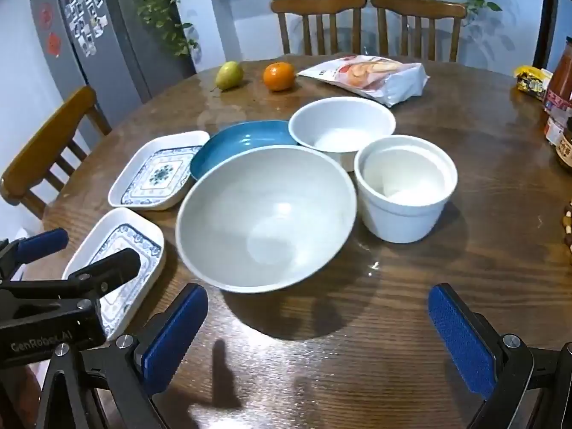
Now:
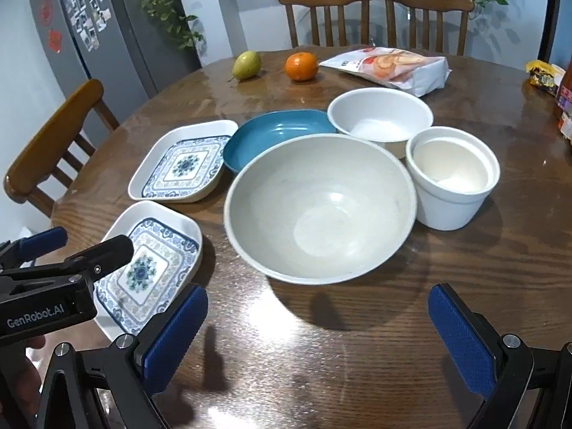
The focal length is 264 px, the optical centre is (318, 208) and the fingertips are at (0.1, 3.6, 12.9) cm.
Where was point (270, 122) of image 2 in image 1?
[239, 133]
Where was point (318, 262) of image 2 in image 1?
[265, 271]
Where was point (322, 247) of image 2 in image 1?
[271, 256]
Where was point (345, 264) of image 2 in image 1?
[287, 272]
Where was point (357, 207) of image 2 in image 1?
[308, 218]
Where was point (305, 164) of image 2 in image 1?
[260, 175]
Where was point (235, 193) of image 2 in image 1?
[189, 202]
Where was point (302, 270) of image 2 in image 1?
[247, 278]
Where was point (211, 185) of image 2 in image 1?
[179, 194]
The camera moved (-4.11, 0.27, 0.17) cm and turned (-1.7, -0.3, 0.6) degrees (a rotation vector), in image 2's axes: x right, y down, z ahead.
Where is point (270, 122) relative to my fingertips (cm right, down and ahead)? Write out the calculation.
Same point in image 1: (239, 133)
Lens distortion: too large to triangulate
Estimated depth ≈ 33.5 cm
Right of the camera ≈ -6.4 cm
Down from the camera ≈ -11.5 cm
Offset = (right, down, depth) - fingertips = (-6.4, -11.5, 33.5) - (0.1, 3.6, 12.9) = (-6.5, -15.1, 20.6) cm
Would closing now pinch that exact spot? no
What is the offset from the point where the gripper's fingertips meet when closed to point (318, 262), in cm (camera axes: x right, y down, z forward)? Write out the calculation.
Same point in image 1: (265, 271)
Lens distortion: small
Without the rotation = (265, 271) rotated by (1.7, 0.3, -0.6) degrees = (267, 263)
Parallax in x = 267 - 318 = -51 px
Pixels from centre = 267 - 318 = -51 px
Depth = (focal length × move right - pixels from centre × move ahead) / parallax = (264 × (-4.11) - (-51) × 0.17) / (-51) = (-1085.04 - (-8.67)) / (-51) = -1076.37 / (-51) = 21.1 cm
Right of the camera = (x - centre x) × depth / focal length = (318 - 318) × 21.1 / 264 = 0.0 cm
Down from the camera = (y - centre y) × depth / focal length = (262 - 208) × 21.1 / 264 = 4.3 cm
Offset = (right, down, depth) - fingertips = (0.0, 4.3, 21.1) - (0.1, 3.6, 12.9) = (-0.1, 0.7, 8.2) cm
Would closing now pinch that exact spot? no
